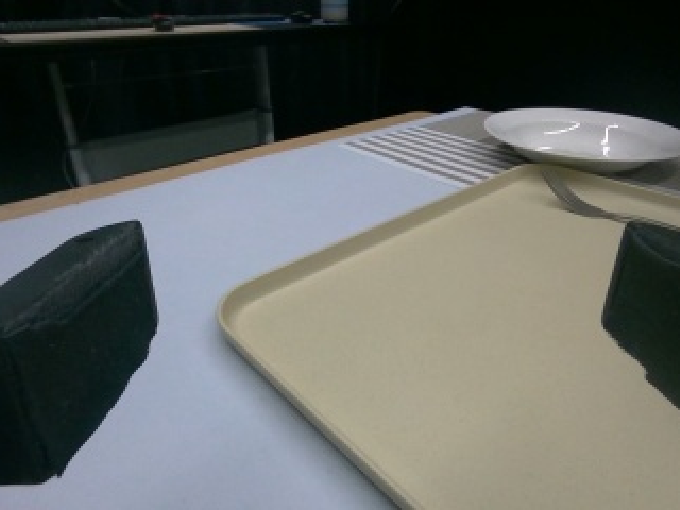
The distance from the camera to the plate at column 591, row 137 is 55 centimetres.
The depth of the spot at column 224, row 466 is 19 centimetres.
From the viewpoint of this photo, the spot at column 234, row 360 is 24 centimetres away.
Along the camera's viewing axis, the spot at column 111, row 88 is 160 centimetres out.
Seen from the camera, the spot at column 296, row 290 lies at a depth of 29 centimetres.
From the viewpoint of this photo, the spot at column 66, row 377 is 6 centimetres away.
